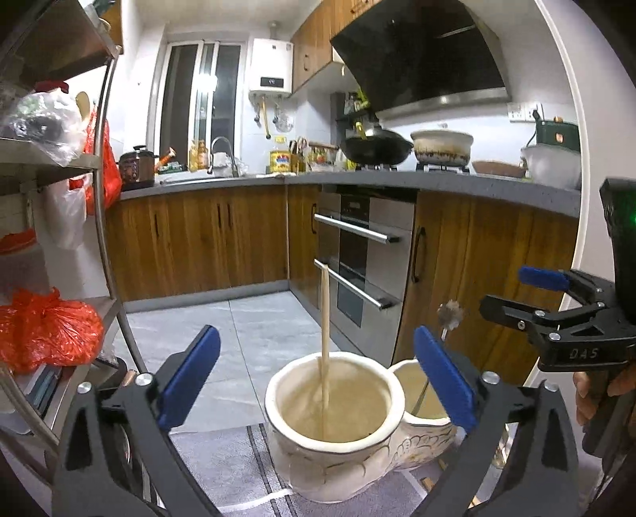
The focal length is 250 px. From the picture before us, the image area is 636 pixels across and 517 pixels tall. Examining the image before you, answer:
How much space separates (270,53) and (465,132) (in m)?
1.641

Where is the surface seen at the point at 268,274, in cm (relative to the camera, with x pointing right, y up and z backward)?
(-31.2, -9.0, -162.2)

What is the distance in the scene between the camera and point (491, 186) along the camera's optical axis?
13.97 inches

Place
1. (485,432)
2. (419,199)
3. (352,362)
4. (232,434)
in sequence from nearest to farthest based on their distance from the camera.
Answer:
(485,432) < (352,362) < (232,434) < (419,199)

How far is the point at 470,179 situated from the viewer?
1.304ft

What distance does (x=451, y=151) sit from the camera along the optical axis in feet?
2.189

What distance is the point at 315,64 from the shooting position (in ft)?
4.118

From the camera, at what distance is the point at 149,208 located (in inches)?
46.08

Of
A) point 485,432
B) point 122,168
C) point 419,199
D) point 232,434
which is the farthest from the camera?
point 122,168

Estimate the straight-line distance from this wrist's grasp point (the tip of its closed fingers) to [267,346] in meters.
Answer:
1.099

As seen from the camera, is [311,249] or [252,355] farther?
[311,249]

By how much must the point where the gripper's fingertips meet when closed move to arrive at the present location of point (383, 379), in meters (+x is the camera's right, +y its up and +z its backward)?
(0.045, -0.042, -0.012)

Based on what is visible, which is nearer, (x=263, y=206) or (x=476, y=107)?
(x=476, y=107)

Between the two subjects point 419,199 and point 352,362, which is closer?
point 352,362

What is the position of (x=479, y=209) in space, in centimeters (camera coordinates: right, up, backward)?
(34.1, 10.6, -41.5)

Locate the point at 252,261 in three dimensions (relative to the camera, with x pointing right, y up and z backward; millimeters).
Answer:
(-403, 1, -1546)

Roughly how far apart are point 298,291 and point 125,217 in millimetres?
1197

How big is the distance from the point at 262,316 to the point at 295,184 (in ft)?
2.601

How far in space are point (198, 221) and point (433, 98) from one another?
1456 millimetres

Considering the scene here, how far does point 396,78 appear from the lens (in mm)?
956

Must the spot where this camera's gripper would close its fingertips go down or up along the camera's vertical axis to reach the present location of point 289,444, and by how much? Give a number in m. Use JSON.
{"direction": "down", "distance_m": 0.064}

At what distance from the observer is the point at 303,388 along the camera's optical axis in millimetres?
155

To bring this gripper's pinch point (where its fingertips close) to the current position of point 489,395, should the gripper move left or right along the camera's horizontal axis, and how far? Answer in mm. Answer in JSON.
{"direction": "right", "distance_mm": 56}

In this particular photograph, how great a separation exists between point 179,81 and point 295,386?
2415 millimetres

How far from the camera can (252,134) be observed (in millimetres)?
1788

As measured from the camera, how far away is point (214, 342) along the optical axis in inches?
4.06

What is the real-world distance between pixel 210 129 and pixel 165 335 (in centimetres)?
165.4
